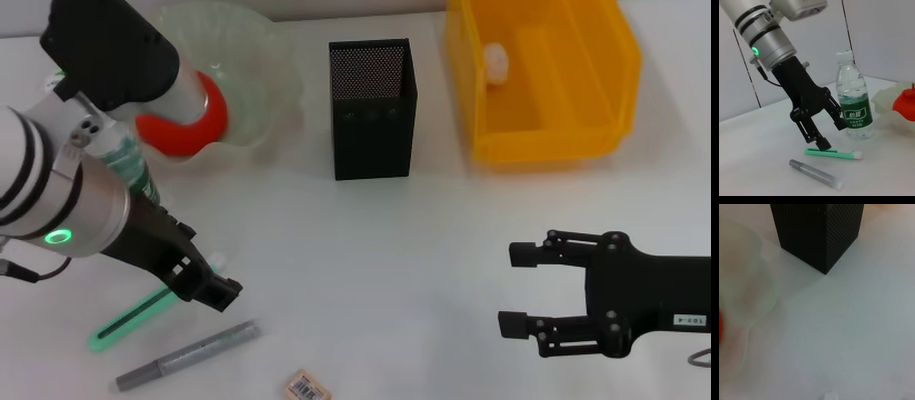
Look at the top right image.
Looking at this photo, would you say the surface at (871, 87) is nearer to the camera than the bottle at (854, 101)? Nope.
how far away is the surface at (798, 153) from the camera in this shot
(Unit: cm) Roughly 51.2 cm from the viewpoint.
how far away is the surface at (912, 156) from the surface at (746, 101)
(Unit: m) Around 0.629 m, point to point.
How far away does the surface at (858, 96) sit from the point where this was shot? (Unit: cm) 46.2 cm or so.
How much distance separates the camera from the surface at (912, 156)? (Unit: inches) About 16.2 in from the camera.
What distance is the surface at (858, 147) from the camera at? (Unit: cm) Looks like 47.8 cm.
